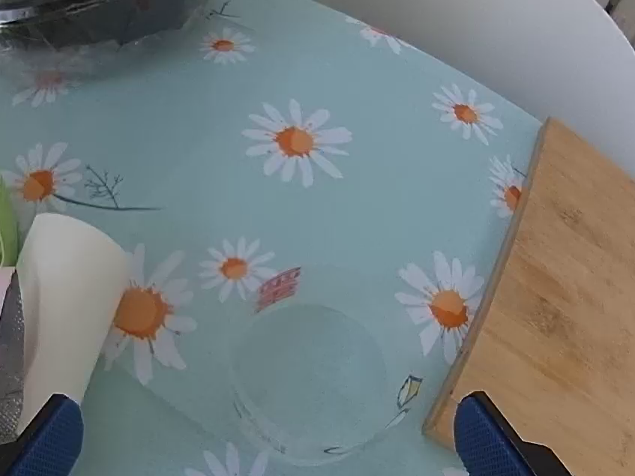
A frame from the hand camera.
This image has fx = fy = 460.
> Can I get the width of the cup near column 320, row 381? Tell me briefly.
The cup near column 320, row 381: about 8.3 cm.
> how far is it the wooden cutting board near column 591, row 330 to the cup near column 320, row 381
Tell me briefly.
Close to 16.3 cm.
